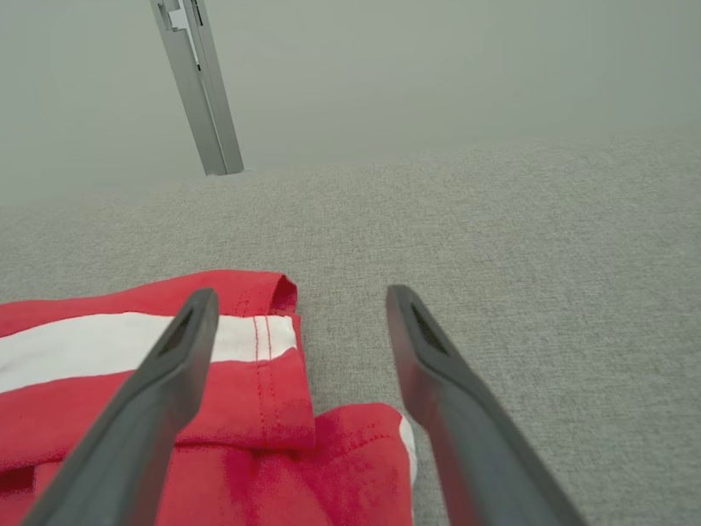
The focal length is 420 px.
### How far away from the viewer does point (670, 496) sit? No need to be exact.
15 cm.

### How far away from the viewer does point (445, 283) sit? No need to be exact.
24 cm.

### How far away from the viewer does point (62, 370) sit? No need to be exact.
16 cm.

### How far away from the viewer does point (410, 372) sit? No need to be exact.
9 cm.

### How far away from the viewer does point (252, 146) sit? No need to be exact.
69 cm.

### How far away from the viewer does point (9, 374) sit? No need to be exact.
16 cm.

